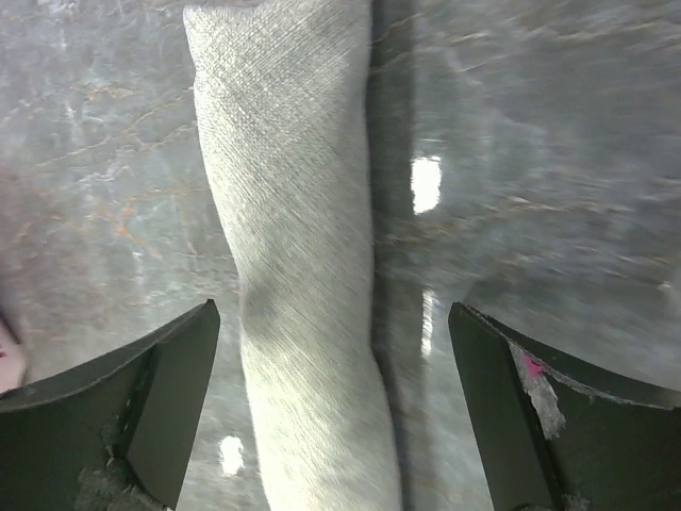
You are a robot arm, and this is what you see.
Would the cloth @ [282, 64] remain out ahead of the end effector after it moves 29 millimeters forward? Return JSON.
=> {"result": true}
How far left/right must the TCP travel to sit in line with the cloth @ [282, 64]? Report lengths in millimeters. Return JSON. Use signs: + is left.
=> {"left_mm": 16}
